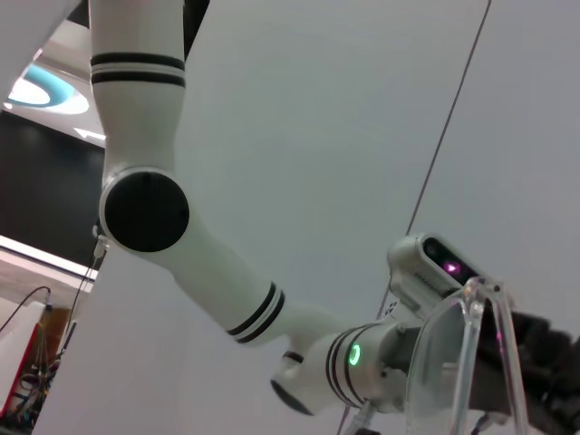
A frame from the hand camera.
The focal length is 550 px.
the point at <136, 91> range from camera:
37.8 centimeters
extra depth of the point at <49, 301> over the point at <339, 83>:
120.7 centimeters
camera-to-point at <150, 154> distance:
39.0 centimeters
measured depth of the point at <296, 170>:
78.8 centimeters
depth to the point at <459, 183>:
79.1 centimeters
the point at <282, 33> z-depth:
81.6 centimeters
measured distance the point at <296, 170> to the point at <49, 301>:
156.4 centimeters
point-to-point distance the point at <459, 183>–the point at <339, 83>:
22.7 centimeters
